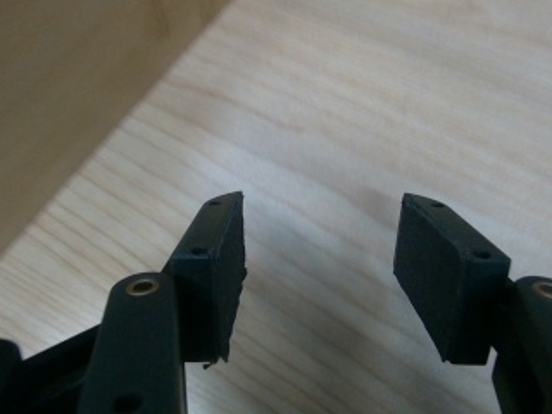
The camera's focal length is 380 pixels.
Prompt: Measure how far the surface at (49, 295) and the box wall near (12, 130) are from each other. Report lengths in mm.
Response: 50 mm

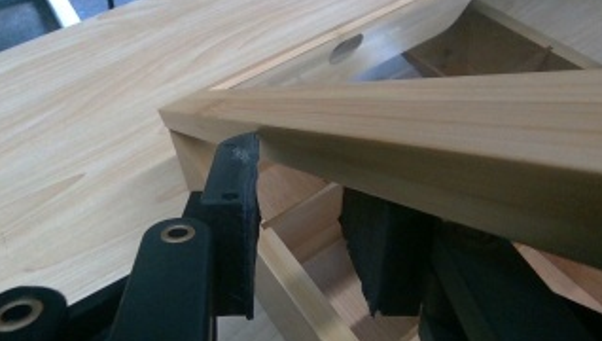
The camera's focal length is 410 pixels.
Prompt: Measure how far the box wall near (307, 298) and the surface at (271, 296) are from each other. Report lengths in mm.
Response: 38 mm

